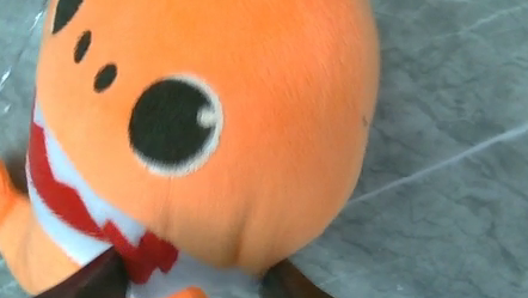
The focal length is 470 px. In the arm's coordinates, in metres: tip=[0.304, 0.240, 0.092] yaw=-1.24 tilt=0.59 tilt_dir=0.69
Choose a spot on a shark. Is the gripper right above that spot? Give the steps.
Shark: at (213, 91)
Where the gripper would land: (193, 254)
Error right in the picture ≈ 0.013 m
Error up in the picture ≈ 0.054 m
Picture right, in the arm's axes = (cos(yaw), sin(yaw)) = (cos(-1.24), sin(-1.24)) = (0.325, -0.946)
Picture up, in the arm's axes = (-sin(yaw), cos(yaw)) = (0.946, 0.325)
Move = error right × picture right + error up × picture up = 0.013 × (0.325, -0.946) + 0.054 × (0.946, 0.325) = (0.055, 0.005) m
Goal = tip + move = (0.304, 0.240) + (0.055, 0.005) = (0.359, 0.245) m
Length of the move = √(0.055² + 0.005²) = 0.055 m
Lined up (within 0.02 m)? 0.055 ≥ 0.02, so no
